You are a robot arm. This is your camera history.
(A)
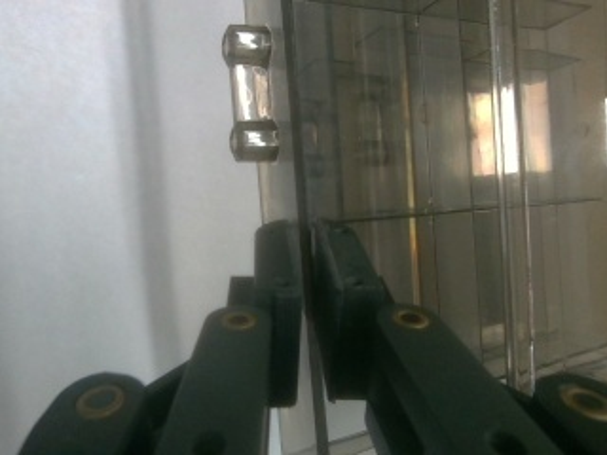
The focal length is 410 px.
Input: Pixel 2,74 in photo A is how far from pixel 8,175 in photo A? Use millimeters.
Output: about 40 mm
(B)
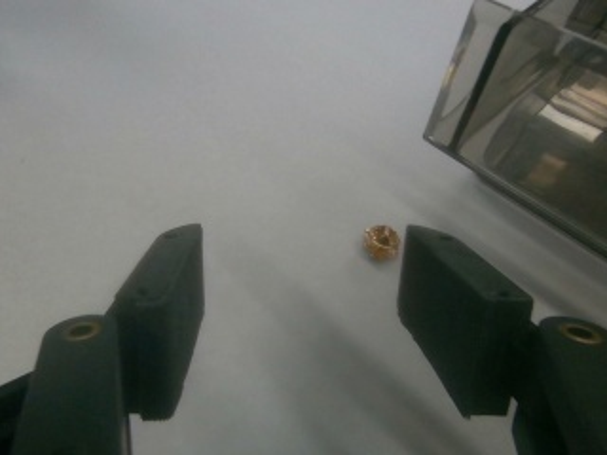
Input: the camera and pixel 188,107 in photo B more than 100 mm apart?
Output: yes
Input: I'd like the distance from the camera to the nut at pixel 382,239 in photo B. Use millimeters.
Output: about 157 mm
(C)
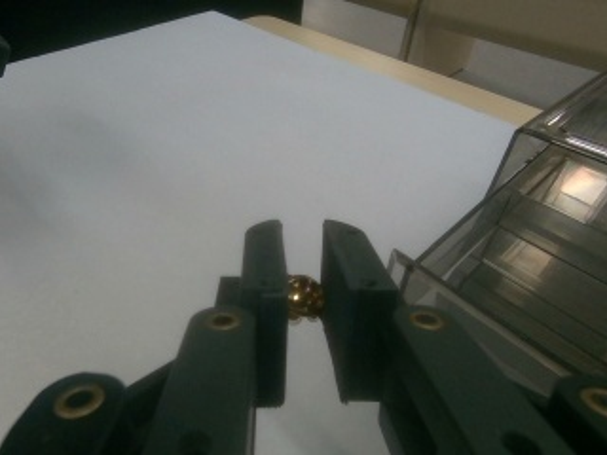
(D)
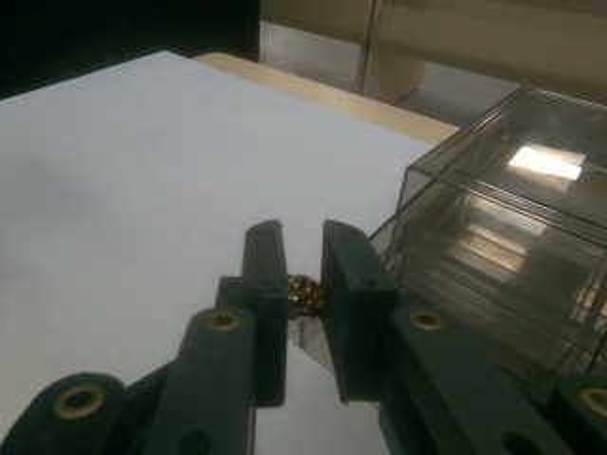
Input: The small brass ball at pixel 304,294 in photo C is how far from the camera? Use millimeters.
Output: about 99 mm
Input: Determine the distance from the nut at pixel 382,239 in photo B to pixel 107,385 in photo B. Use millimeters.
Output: about 121 mm
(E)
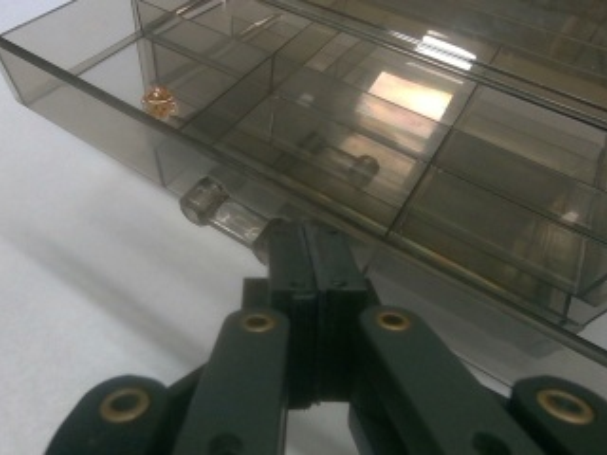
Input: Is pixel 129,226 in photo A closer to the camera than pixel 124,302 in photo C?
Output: yes
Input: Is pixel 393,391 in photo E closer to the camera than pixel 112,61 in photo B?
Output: yes
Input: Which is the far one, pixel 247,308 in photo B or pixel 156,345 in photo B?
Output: pixel 247,308 in photo B
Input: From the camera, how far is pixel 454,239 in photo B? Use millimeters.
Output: about 92 mm
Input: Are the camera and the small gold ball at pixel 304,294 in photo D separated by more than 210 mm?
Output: no
